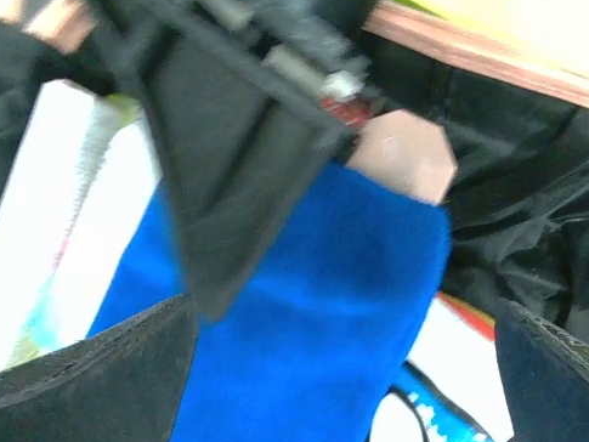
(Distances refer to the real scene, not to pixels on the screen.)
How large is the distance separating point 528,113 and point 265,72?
199 millimetres

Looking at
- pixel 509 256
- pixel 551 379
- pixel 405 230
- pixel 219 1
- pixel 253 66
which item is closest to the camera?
pixel 551 379

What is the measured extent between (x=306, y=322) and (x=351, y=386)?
0.124 ft

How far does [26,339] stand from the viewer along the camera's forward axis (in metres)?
0.298

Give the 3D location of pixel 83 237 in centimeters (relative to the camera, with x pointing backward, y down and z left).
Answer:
(-29.2, 0.9, 11.0)

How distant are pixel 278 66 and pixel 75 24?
0.160 m

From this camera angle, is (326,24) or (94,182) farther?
(94,182)

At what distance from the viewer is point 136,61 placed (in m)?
0.162

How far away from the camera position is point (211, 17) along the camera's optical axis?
17.1cm

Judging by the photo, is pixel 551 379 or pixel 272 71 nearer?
pixel 551 379

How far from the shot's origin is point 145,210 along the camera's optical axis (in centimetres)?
29.0

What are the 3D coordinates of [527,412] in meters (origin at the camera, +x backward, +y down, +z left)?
(-0.110, 0.043, -0.053)

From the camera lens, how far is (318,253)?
0.259 metres

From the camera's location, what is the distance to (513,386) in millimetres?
122

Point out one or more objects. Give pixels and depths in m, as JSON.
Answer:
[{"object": "blue cloth", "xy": [312, 353], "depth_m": 0.253}]

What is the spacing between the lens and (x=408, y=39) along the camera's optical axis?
0.268 metres

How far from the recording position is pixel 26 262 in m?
0.293

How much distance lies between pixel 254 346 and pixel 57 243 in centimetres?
12.2
